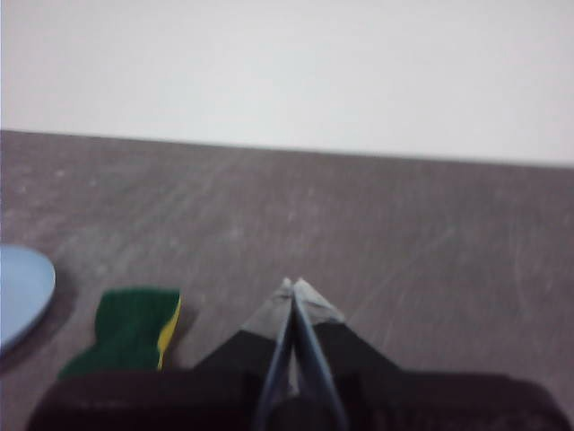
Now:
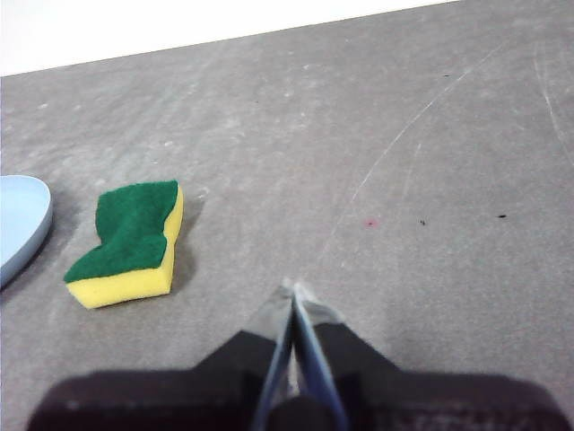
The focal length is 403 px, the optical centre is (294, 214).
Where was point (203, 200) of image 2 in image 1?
[198, 310]
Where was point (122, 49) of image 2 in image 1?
[145, 135]
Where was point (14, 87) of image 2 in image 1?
[34, 147]
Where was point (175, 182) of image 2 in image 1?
[177, 293]
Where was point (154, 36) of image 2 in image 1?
[178, 130]
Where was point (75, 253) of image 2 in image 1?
[67, 342]
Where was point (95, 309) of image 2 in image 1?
hidden
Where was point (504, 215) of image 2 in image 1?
hidden
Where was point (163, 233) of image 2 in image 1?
[157, 344]
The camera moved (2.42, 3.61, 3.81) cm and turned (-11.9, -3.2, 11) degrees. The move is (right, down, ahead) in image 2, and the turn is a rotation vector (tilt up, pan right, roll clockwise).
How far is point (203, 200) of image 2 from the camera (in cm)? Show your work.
In image 1: (198, 310)
Lens distortion: small
With the camera's turn undone = (198, 310) rotated by (11.9, 3.2, -11) degrees = (235, 238)
Disparity in y = 238 - 200 = 38 px
Pixels from centre = 238 - 214 = 24 px
Depth = (focal length × move down - pixels from centre × move ahead) / disparity = (403 × 3.61 - 24 × 3.81) / 38 = (1454.83 - 91.44) / 38 = 1363.39 / 38 = 35.9 cm
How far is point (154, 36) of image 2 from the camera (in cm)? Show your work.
In image 1: (178, 130)
Lens distortion: small
With the camera's turn undone = (178, 130) rotated by (11.9, 3.2, -11) degrees = (173, 63)
Disparity in y = 63 - 36 = 27 px
Pixels from centre = 63 - 214 = -151 px
Depth = (focal length × move down - pixels from centre × move ahead) / disparity = (403 × 3.61 - (-151) × 3.81) / 27 = (1454.83 - (-575.31)) / 27 = 2030.14 / 27 = 75.2 cm
